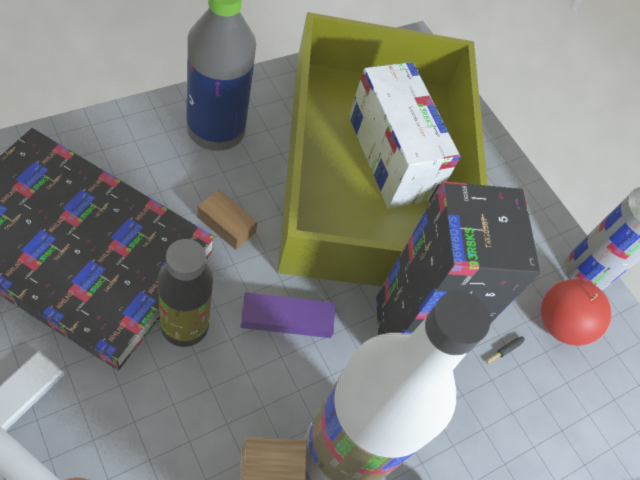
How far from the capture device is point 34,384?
0.578 m

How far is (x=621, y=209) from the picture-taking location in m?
0.653

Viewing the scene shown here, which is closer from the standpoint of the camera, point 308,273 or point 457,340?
point 457,340

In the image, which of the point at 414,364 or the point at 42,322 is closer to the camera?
the point at 414,364

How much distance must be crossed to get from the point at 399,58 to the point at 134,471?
54.5 cm

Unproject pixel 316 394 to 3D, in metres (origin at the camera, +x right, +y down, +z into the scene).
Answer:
(-0.003, 0.143, 0.630)

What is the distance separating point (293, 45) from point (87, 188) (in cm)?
151.0

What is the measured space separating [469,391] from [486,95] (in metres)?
1.609

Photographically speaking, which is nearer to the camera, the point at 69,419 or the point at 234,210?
the point at 69,419

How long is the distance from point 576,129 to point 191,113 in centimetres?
168.2

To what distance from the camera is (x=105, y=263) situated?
0.629 m

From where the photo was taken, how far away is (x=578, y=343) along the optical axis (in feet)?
2.206

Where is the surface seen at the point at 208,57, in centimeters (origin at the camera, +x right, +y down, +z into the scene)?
(-10.4, -17.0, 63.4)

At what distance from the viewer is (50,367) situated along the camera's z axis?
0.587 meters

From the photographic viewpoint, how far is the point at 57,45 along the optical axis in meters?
1.905

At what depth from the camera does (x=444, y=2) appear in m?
2.294

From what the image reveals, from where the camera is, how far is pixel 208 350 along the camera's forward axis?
632mm
